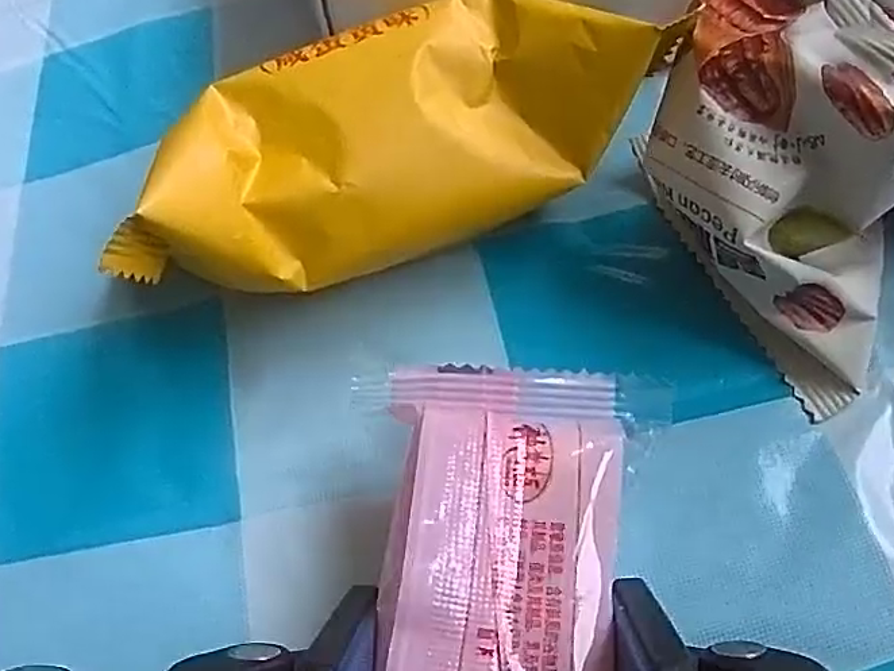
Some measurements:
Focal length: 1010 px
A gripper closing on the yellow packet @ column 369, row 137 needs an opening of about 0.05 metres.
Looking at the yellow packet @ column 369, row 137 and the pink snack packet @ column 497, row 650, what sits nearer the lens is the pink snack packet.
